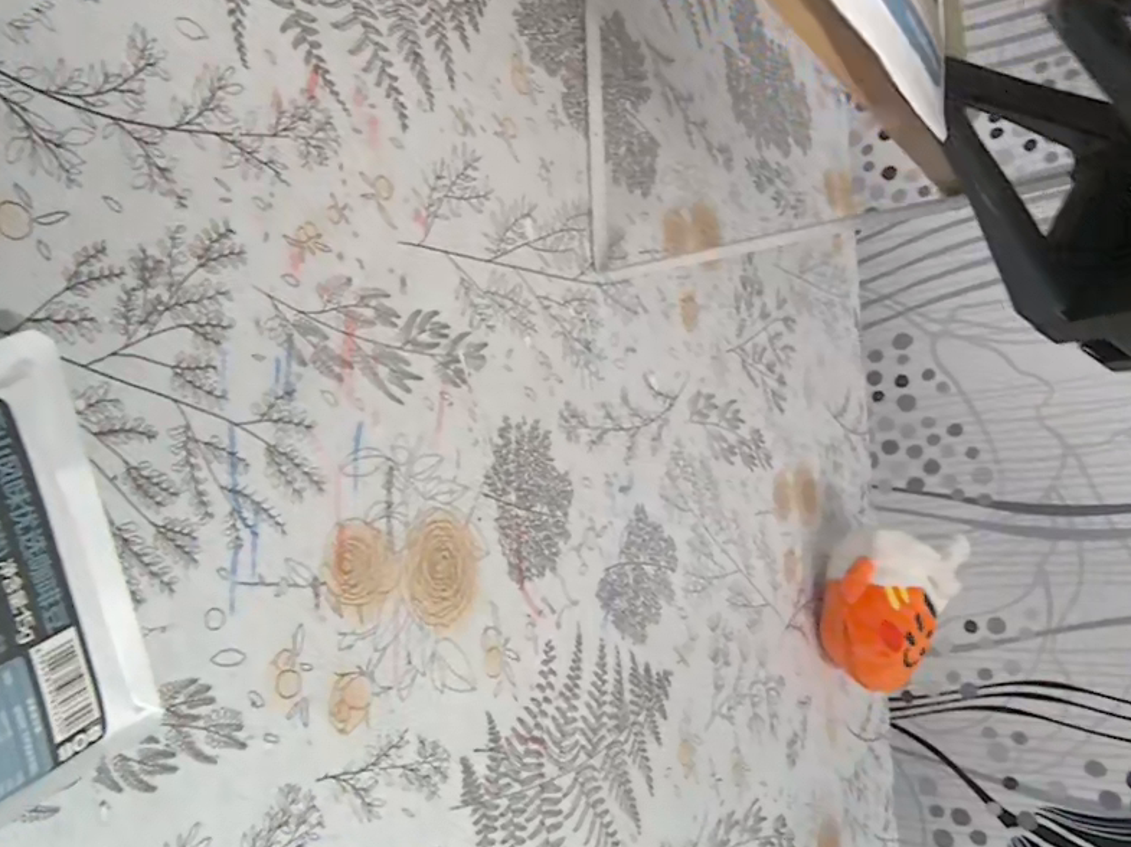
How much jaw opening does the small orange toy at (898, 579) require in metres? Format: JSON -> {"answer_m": 0.071}
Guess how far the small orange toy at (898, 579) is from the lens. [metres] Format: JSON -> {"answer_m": 0.592}
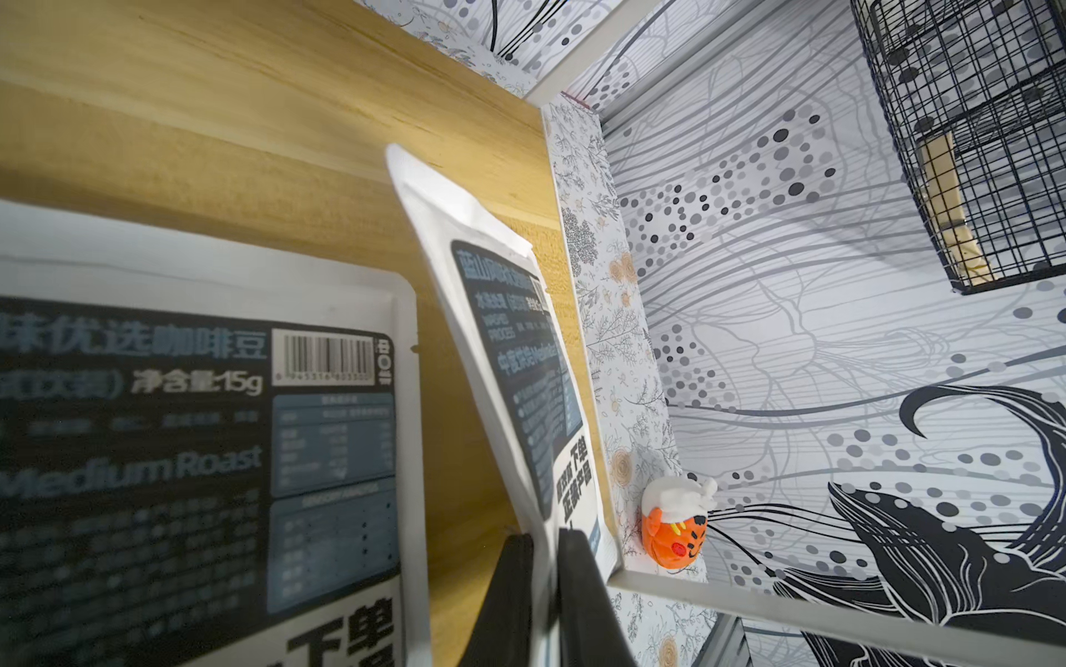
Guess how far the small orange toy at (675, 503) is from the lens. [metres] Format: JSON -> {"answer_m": 0.420}
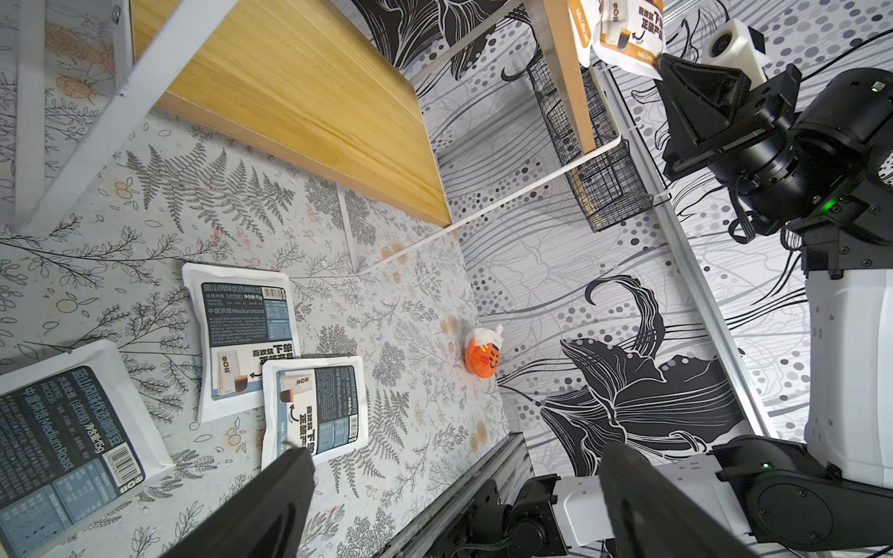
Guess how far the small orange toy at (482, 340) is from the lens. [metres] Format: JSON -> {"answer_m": 0.623}
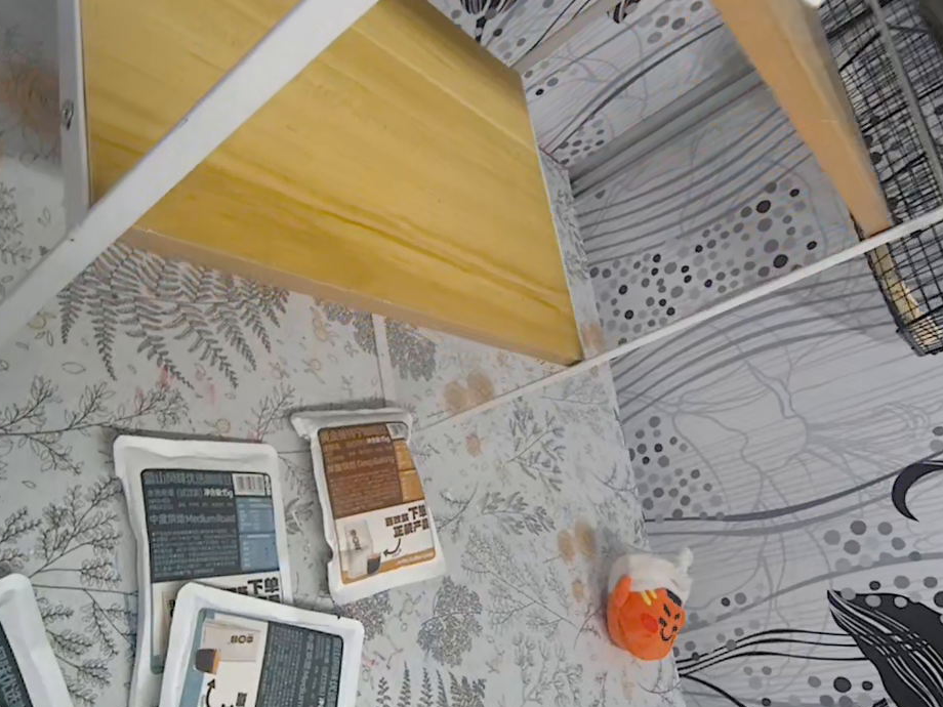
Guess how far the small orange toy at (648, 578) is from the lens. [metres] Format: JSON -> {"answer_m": 0.650}
